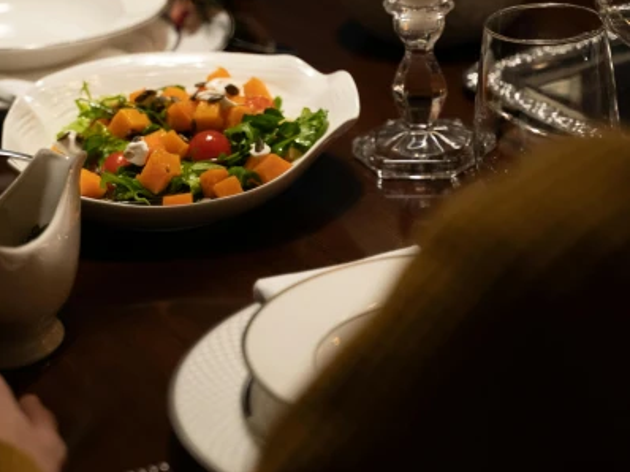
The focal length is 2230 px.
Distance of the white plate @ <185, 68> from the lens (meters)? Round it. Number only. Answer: 1.53
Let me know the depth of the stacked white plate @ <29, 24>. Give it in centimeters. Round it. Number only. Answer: 169
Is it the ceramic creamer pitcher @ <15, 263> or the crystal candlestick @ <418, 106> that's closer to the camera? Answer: ceramic creamer pitcher
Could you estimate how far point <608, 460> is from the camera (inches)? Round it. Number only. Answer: 35
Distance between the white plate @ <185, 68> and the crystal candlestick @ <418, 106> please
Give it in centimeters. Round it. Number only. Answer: 17
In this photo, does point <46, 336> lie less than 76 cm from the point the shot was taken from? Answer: No
